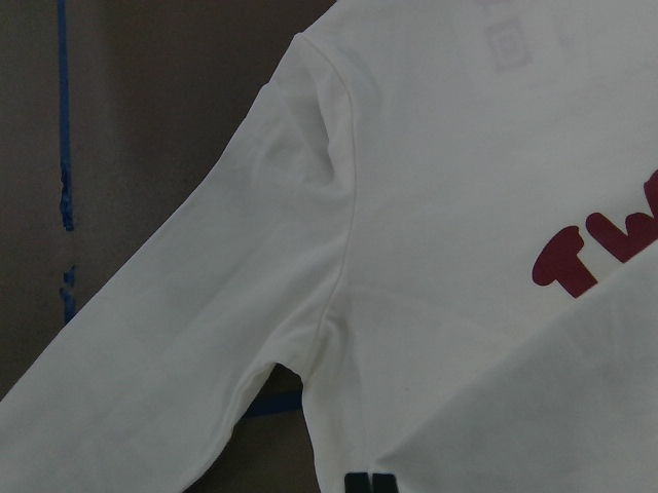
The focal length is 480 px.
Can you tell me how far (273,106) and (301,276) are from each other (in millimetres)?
115

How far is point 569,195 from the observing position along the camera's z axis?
0.236 metres

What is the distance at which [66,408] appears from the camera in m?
0.317

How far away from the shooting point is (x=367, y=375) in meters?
0.251

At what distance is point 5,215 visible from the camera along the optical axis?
1.244 ft

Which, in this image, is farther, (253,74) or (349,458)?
(253,74)

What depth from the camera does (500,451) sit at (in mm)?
189

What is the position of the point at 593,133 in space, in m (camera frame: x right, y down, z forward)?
(0.132, -0.056, 0.238)

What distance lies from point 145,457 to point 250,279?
126 millimetres

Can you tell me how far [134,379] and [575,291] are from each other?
0.261m

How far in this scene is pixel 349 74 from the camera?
0.968 feet

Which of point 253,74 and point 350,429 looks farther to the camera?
point 253,74

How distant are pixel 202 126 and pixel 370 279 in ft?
0.535

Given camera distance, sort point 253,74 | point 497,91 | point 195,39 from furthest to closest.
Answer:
point 195,39 > point 253,74 > point 497,91

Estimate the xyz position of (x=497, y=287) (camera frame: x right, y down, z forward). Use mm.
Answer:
(84, 21, 239)

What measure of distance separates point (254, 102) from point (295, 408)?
0.641 feet

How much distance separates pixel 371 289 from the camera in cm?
26.1

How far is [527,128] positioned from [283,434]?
0.694ft

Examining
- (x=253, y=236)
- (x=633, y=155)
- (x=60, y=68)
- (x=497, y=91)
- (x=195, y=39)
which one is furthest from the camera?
(x=60, y=68)

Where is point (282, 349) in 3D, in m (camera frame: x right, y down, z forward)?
(-0.027, 0.060, 0.271)

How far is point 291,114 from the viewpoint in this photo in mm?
303

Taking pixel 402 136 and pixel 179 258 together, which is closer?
pixel 402 136

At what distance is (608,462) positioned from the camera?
19.9cm
